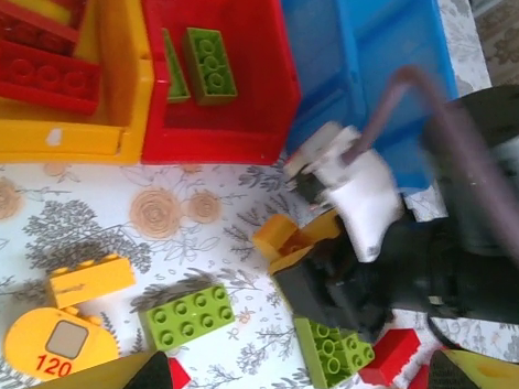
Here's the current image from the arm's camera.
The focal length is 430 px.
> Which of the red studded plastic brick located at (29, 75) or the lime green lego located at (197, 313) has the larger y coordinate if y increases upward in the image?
the red studded plastic brick
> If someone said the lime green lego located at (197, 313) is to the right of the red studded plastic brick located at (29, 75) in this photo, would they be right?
yes
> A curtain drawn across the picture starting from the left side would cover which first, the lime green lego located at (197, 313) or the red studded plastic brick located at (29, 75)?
the red studded plastic brick
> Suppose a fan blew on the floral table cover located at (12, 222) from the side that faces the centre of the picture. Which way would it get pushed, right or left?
left
